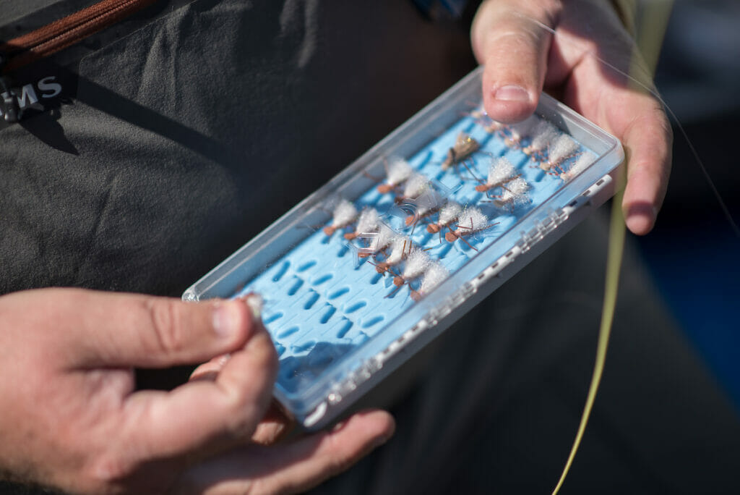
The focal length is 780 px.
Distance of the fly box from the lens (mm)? around 326mm
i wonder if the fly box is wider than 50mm yes
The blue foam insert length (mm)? around 150mm
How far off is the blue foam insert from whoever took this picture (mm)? around 318mm
